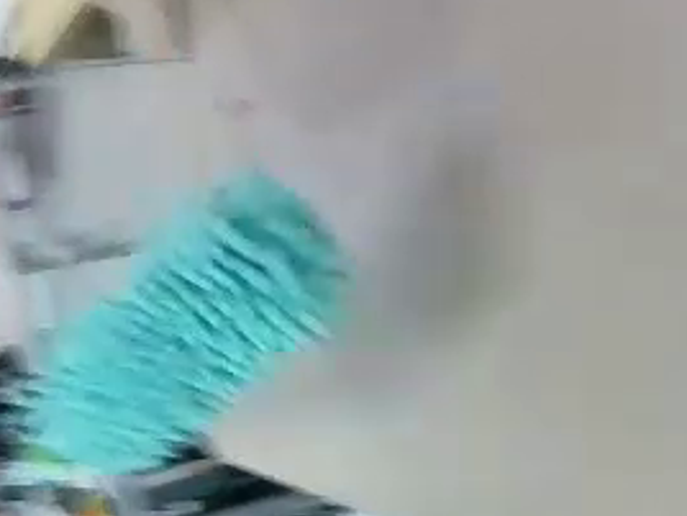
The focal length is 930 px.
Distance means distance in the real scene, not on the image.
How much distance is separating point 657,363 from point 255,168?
17.86 inches

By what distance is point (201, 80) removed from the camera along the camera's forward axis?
0.873 m

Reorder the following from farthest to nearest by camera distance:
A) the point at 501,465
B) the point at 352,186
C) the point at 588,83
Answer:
the point at 352,186 > the point at 501,465 > the point at 588,83

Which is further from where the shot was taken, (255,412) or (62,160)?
(62,160)

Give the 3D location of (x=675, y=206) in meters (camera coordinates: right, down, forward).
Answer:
(0.154, -0.027, 0.414)

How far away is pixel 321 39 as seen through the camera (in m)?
0.670

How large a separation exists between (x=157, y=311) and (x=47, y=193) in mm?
4947

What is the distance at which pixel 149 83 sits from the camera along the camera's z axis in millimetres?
995

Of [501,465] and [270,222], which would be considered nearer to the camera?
[270,222]

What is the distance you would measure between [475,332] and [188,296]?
18.4 centimetres

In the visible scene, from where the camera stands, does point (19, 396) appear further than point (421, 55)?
Yes

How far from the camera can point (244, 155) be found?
81.5cm

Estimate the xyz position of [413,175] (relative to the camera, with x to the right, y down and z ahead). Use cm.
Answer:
(4.5, -5.4, 59.8)

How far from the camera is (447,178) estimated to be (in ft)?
1.866

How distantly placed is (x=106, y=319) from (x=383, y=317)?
0.207 meters

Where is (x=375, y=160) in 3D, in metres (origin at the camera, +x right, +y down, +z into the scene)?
(0.022, -0.067, 0.635)

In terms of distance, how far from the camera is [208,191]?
35.65 inches

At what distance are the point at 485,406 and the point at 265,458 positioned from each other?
39.1 centimetres

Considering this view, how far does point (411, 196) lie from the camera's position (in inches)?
23.81

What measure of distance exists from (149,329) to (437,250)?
189 millimetres

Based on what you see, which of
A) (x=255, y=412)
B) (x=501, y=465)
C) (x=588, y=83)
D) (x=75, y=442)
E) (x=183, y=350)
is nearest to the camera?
(x=588, y=83)

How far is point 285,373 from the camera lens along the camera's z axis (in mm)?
827

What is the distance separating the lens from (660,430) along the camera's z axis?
443mm
